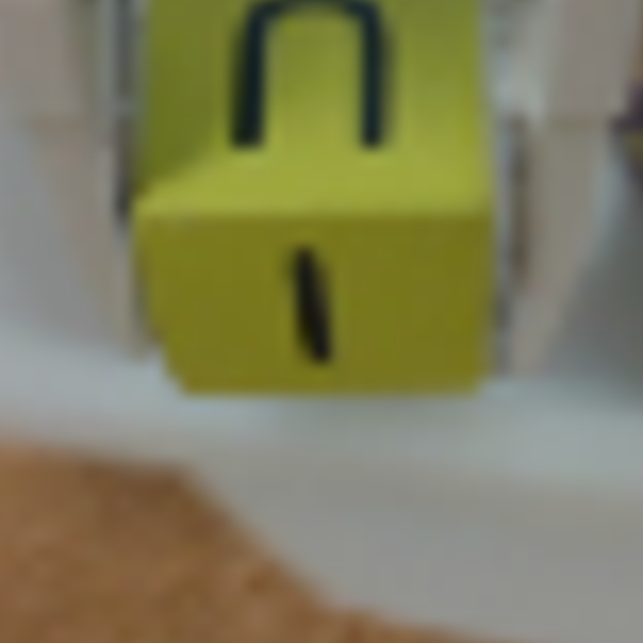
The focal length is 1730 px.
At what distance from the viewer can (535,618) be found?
277mm

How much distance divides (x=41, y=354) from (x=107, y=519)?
87 millimetres

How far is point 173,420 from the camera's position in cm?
23.0

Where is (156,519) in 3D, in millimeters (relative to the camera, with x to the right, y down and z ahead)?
(-31, 37, 325)

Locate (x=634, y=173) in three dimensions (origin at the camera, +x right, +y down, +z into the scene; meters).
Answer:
(0.060, -0.029, 0.330)

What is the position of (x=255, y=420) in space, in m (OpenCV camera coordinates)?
(-0.008, 0.013, 0.224)

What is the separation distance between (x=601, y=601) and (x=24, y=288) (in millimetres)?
97

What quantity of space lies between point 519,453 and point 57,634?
13.5 cm

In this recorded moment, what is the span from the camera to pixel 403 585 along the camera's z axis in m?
0.287

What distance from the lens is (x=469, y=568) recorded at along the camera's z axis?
0.267m

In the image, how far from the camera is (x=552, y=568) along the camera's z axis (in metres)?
0.252

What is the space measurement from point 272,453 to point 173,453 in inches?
0.60

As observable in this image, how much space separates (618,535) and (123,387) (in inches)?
2.73

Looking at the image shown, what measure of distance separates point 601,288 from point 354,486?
116 millimetres

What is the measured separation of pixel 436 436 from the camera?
21.6 centimetres

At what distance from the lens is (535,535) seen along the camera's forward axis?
0.241 meters

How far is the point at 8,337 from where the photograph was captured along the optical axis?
252 millimetres

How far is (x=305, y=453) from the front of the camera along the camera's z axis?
0.729 feet
